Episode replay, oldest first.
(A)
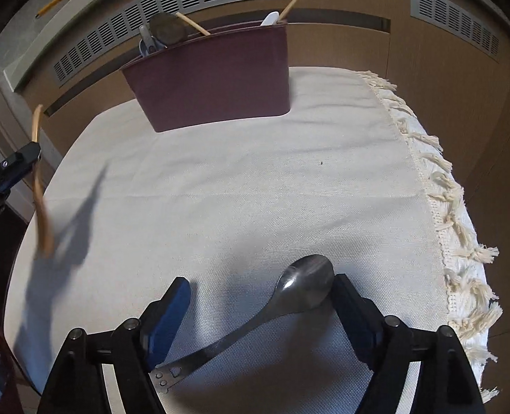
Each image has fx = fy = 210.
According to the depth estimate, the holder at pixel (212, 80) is 18.8 centimetres from the camera.
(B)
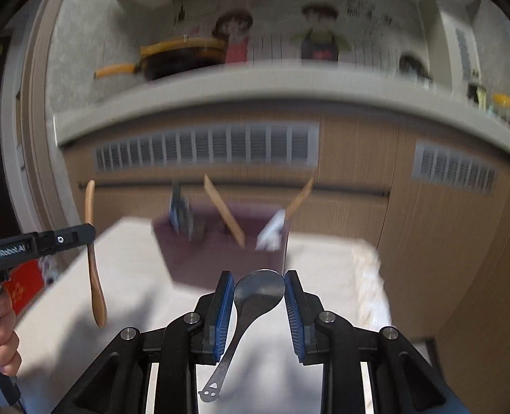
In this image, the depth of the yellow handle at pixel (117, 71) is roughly 52.6 centimetres.
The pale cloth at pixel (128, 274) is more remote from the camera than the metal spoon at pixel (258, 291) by 21.2 centimetres.
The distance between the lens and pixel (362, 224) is 39.2 centimetres.
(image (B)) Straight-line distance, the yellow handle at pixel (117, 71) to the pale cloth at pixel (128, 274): 69.0 centimetres.
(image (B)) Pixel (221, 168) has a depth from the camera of 41.5 centimetres.
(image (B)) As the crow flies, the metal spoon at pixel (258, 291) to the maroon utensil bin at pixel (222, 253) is 14.6 centimetres.
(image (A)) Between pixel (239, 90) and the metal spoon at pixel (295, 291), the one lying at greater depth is pixel (239, 90).
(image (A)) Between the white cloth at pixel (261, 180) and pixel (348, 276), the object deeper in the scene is the white cloth at pixel (261, 180).
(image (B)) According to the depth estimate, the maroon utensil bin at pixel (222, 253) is 25.4 centimetres from the camera.
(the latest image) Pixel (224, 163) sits 40.8 centimetres from the camera.
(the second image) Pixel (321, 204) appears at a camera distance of 39.7 centimetres.
